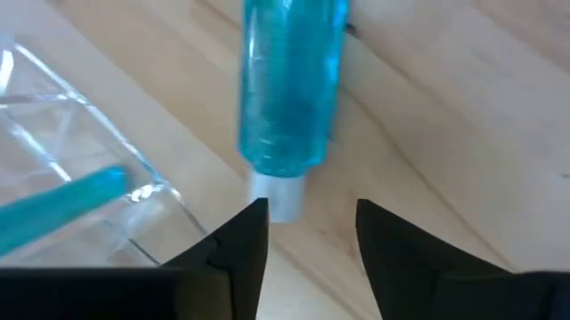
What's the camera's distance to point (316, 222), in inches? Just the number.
5.3
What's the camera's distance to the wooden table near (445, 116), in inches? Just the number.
4.1
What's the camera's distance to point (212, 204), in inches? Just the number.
6.0
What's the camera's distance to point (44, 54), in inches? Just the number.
6.3
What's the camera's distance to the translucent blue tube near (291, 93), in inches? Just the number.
3.9
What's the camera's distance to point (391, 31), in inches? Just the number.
4.0
